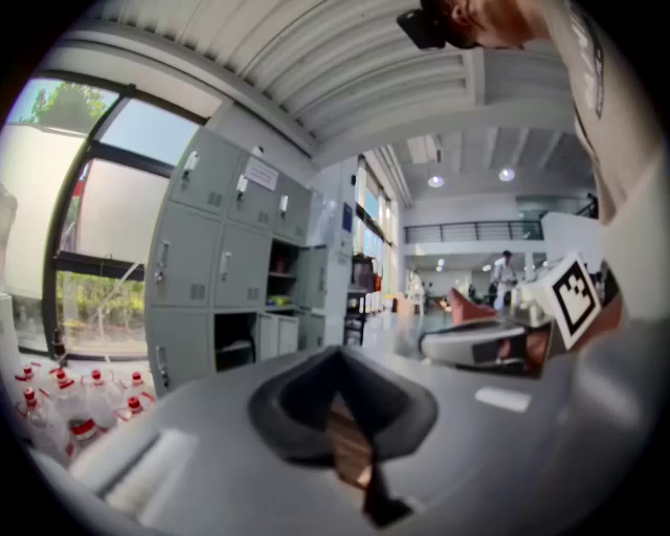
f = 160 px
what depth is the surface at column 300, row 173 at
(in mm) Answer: approx. 1649 millimeters
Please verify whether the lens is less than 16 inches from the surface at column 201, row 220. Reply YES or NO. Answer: NO
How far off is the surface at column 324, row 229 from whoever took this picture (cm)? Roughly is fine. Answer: approx. 144 centimeters
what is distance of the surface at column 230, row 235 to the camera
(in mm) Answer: approx. 703 millimeters
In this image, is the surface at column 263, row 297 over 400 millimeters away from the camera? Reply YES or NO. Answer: YES
